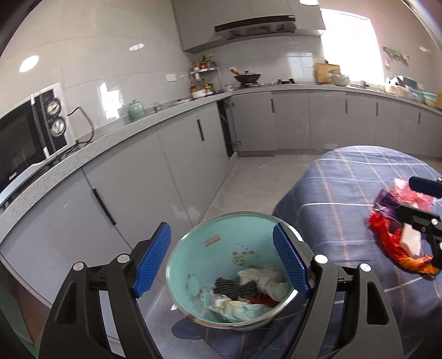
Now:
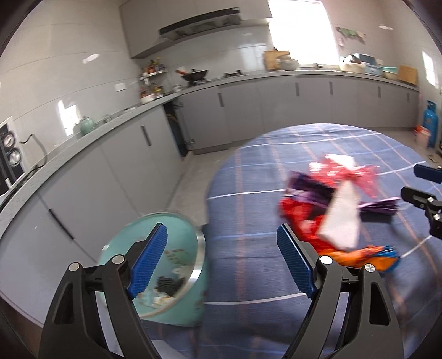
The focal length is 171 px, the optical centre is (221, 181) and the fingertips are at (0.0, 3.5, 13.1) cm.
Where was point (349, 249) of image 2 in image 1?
[416, 256]
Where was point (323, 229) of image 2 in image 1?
[403, 239]
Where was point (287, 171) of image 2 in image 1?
[364, 188]
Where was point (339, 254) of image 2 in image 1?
[411, 259]
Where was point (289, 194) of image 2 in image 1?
[377, 209]
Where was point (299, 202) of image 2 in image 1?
[384, 216]
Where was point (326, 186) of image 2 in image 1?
[403, 205]
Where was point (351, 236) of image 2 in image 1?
[417, 247]
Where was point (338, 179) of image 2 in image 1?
[408, 200]
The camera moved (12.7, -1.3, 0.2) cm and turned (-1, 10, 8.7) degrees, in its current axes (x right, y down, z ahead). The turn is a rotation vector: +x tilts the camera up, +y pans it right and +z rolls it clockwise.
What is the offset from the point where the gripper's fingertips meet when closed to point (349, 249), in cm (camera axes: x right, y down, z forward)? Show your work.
In image 1: (416, 256)
Lens distortion: too large to triangulate
Depth ≈ 14.1 cm
Right of the camera ≈ 14.5 cm
Down from the camera ≈ 7.7 cm
Offset = (right, down, depth) - fingertips = (14.5, 7.7, 14.1) - (0.0, 3.5, 13.1) = (14.5, 4.2, 1.0) cm
Would the fingertips close on that exact spot? no
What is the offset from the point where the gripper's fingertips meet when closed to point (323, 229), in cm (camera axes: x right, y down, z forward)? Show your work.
In image 1: (403, 239)
Lens distortion: too large to triangulate
Depth ≈ 16.3 cm
Right of the camera ≈ 11.6 cm
Down from the camera ≈ 5.4 cm
Offset = (right, down, depth) - fingertips = (11.6, 5.4, 16.3) - (0.0, 3.5, 13.1) = (11.6, 1.9, 3.2) cm
Would the fingertips close on that exact spot? no
